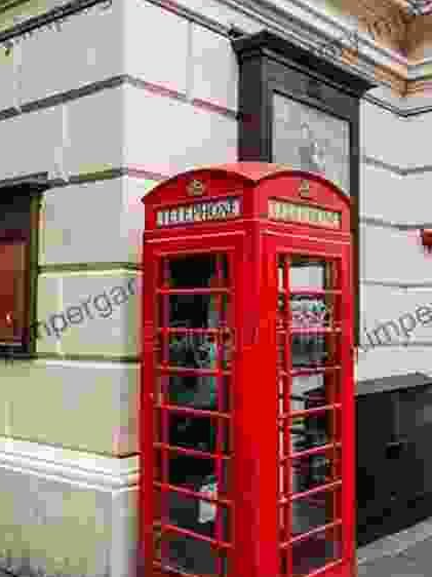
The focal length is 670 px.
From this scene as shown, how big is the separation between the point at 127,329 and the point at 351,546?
199 cm

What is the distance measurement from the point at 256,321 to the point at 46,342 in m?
2.08

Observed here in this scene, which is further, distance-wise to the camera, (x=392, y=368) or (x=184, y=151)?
(x=392, y=368)

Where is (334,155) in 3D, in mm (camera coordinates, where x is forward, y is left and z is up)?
(6084, -1081, 1212)

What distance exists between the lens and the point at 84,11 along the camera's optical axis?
188 inches

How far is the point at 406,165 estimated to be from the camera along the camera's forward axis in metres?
7.40

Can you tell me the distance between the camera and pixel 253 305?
3484 mm

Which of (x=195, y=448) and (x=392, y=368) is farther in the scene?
(x=392, y=368)

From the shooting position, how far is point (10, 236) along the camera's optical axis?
520 centimetres

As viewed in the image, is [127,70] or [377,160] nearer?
[127,70]

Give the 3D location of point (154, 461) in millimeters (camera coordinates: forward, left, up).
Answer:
(4086, 378, -1068)

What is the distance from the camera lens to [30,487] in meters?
4.82

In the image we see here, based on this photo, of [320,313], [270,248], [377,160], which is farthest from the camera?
[377,160]

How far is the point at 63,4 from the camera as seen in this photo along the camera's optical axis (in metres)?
4.95

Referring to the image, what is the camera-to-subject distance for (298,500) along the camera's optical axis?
3836mm

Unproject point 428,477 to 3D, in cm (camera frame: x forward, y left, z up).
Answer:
(615, -201, -179)

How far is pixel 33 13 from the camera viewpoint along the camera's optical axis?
17.1 ft

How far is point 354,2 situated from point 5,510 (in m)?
5.55

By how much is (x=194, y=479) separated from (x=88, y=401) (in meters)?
0.94

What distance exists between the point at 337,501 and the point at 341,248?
1.55 m

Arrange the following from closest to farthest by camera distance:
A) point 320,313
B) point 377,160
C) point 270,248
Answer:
1. point 270,248
2. point 320,313
3. point 377,160

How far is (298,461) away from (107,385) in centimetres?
135

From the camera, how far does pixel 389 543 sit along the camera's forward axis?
5506mm
